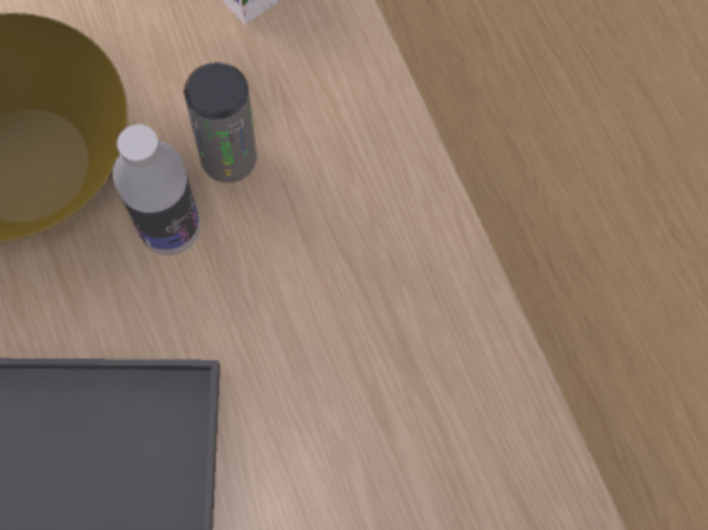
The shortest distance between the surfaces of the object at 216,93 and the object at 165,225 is 3.1 cm.
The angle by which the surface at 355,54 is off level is 0°.
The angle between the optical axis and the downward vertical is 19°.
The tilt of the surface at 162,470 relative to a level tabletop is 0°.
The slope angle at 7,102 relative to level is 50°.
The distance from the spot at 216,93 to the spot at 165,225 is 11.9 cm.
